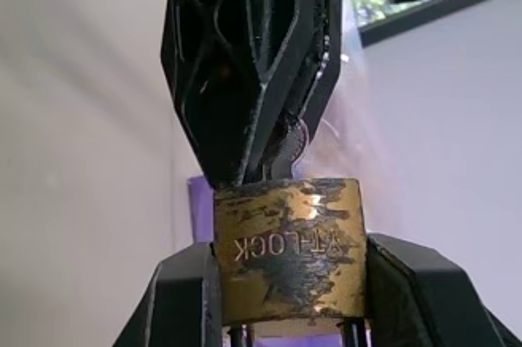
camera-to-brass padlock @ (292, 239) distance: 9.5cm
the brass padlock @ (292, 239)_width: 2.3cm
